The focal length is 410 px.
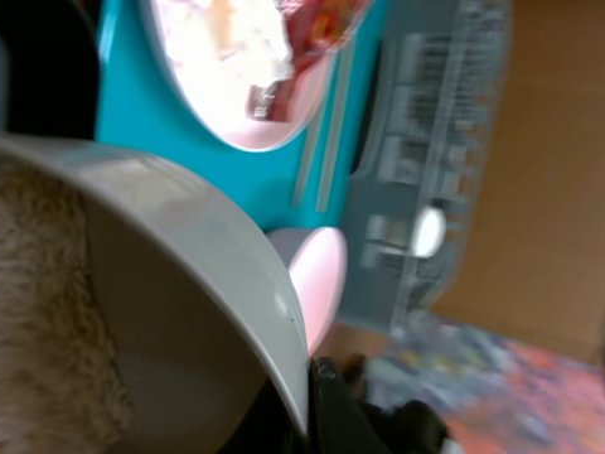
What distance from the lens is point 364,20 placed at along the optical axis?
41.2cm

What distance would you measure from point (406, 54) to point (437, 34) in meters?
0.035

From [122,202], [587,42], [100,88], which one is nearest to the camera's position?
[122,202]

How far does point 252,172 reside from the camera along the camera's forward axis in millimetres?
310

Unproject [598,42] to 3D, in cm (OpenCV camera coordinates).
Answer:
(61.4, -38.4, 83.6)

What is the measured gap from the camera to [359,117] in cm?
44.0

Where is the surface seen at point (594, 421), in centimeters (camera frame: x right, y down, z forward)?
(66.4, 44.4, 91.4)

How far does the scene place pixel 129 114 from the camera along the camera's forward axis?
0.673 ft

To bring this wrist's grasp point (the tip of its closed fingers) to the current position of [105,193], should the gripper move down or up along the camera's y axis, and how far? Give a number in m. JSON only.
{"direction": "up", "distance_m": 0.039}

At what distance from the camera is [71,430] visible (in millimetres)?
125

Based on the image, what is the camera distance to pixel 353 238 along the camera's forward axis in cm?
45.1

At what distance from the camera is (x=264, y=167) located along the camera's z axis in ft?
1.059

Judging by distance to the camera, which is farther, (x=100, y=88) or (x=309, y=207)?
(x=309, y=207)

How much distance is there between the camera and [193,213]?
0.081 metres

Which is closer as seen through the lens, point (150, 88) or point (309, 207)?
point (150, 88)

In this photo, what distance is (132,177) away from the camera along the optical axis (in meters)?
0.075

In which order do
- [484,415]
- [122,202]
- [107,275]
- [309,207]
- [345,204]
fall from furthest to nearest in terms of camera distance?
[484,415]
[345,204]
[309,207]
[107,275]
[122,202]

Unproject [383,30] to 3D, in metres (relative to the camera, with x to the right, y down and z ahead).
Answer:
(0.085, -0.205, 0.427)

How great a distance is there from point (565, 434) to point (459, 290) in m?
0.404

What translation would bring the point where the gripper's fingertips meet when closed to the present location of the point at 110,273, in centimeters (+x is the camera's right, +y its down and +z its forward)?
(-5.6, -2.1, 2.5)

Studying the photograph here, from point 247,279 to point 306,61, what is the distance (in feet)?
0.778

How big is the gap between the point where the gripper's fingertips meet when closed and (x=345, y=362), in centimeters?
58.5

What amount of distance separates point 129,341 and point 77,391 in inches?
0.87

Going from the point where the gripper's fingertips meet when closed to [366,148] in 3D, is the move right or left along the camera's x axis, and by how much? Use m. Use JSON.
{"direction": "right", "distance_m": 0.068}

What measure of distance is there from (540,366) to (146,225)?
1118 millimetres

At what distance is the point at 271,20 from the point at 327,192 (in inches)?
7.62
